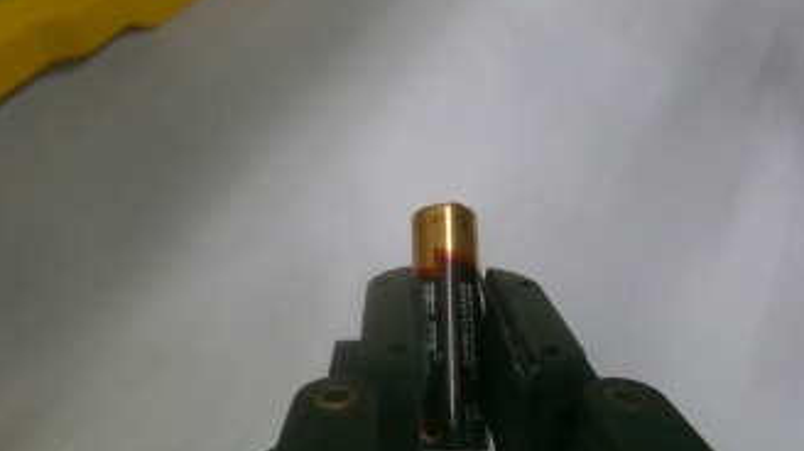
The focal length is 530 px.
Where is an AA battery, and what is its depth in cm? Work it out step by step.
Location: (444, 263)
Opposite edges: (442, 204), (456, 448)
Apparent size = √((456 - 442)² + (448 - 204)²) = 244 px
Physical size ≈ 4.2 cm
Depth = focal length × physical size / apparent size = 530 × 4.2 / 244 = 9.1 cm
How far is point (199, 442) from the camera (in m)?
0.136
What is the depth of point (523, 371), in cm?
7.6
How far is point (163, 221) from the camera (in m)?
0.152
